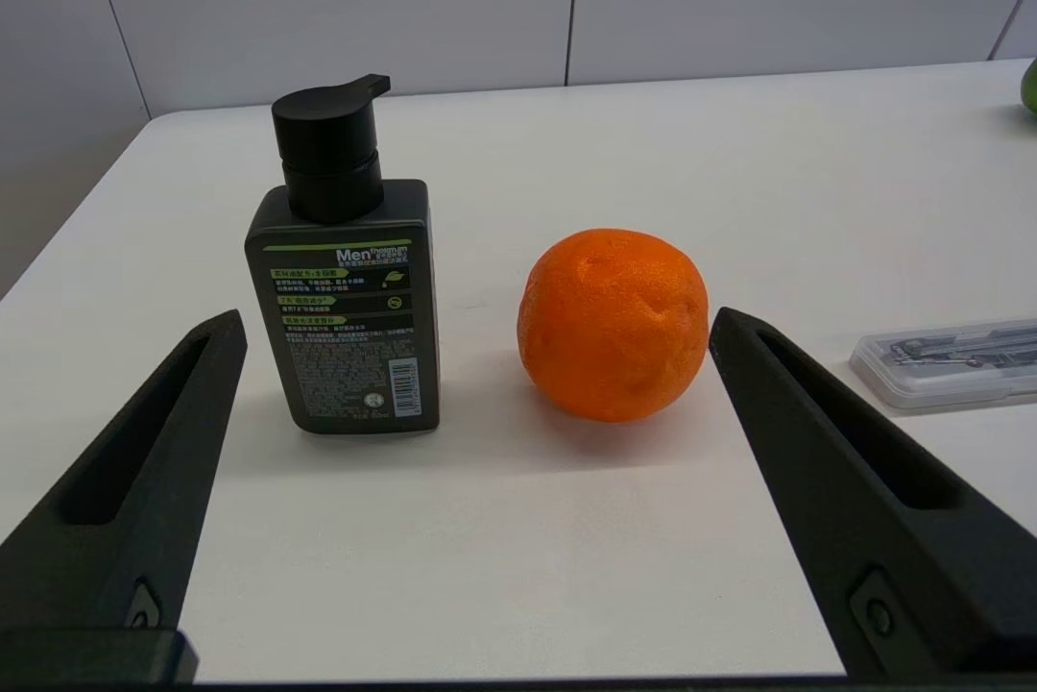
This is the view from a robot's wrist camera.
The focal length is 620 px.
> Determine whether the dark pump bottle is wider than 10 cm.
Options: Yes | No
No
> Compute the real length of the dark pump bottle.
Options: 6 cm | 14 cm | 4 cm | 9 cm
14 cm
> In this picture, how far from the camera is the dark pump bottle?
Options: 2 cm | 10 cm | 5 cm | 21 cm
21 cm
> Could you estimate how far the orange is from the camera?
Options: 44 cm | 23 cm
23 cm
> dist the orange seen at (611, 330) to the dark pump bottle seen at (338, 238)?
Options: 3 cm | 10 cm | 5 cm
10 cm
